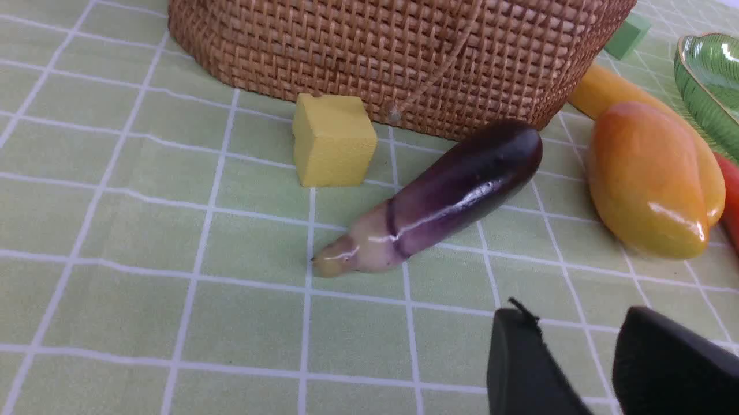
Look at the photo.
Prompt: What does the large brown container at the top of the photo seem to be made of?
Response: It seems to be made of a woven material, like wicker.

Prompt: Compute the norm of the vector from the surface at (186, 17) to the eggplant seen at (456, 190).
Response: 0.191 m

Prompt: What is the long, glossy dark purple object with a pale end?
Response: an eggplant, possibly a toy

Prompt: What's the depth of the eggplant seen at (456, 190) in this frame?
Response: 0.253 m

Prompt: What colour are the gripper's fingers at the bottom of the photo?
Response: black

